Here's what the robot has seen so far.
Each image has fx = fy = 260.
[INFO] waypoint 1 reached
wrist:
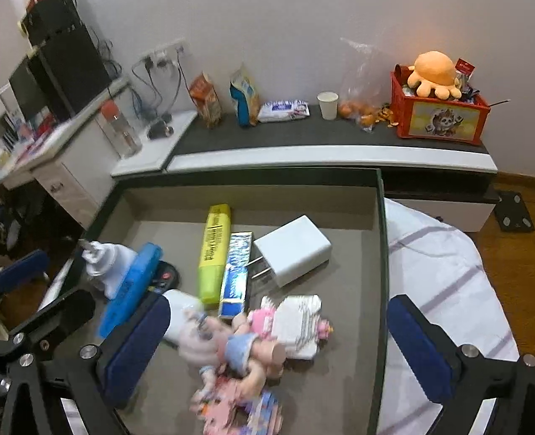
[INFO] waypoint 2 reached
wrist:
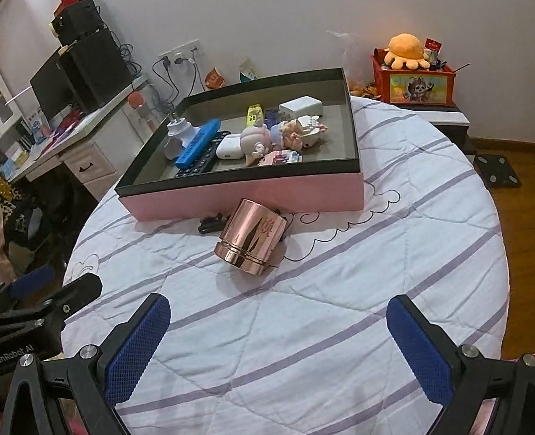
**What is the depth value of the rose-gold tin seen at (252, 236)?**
0.201 m

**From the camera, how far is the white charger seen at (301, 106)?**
0.334 m

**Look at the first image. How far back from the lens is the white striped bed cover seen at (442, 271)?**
0.176 m

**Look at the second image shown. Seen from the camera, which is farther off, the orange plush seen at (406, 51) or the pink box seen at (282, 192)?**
The orange plush

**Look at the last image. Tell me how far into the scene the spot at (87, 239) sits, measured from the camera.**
0.325 m

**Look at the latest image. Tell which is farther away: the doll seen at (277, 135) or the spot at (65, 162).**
The spot at (65, 162)

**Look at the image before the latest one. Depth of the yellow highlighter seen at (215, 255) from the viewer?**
0.219 m

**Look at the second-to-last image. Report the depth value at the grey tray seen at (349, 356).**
0.159 m

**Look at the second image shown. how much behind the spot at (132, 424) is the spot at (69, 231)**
1.353 m

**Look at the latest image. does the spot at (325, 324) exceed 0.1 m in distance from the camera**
Yes

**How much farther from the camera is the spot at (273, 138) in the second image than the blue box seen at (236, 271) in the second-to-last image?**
0.084 m

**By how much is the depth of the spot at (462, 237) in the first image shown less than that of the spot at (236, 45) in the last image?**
0.797 m

